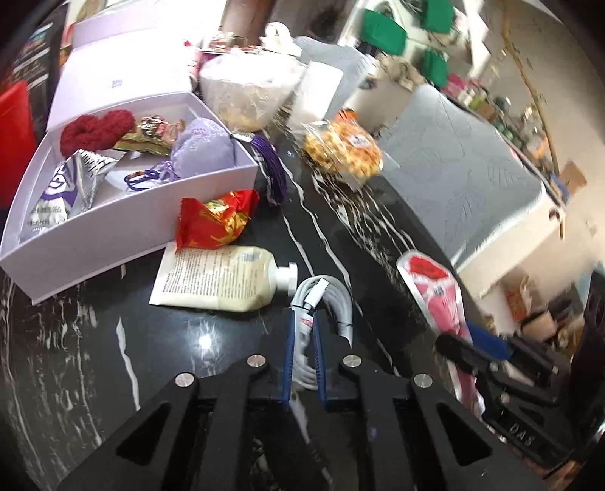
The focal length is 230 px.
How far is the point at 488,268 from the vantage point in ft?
3.940

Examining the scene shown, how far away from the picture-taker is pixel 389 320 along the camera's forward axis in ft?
0.615

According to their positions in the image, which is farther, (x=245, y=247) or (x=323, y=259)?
(x=323, y=259)

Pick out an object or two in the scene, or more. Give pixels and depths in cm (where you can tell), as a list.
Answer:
- black marble table (114, 359): 10.2 cm
- open white box (125, 230): 12.5 cm
- foil packet (64, 185)
- red-gold wrapper (216, 219): 13.8 cm
- coiled white cable (333, 298)
- lilac pouch (200, 147): 16.6 cm

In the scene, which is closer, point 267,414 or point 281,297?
point 267,414

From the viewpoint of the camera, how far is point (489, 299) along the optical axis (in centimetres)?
131.6

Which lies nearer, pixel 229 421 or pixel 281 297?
pixel 229 421

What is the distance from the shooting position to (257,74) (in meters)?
0.239

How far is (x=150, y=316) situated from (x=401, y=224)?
0.291m

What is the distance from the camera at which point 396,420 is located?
4.9cm

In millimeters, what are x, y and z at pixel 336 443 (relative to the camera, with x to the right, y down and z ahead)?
(23, 124, 115)

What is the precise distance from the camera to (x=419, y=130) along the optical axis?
1.597 ft

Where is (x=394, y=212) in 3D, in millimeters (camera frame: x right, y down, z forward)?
(128, -60, 296)

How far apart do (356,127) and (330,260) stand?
214 mm

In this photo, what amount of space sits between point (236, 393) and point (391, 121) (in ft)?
7.620

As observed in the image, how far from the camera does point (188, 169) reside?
0.564ft

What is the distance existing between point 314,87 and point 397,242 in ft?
0.867

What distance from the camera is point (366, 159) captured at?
0.266 meters
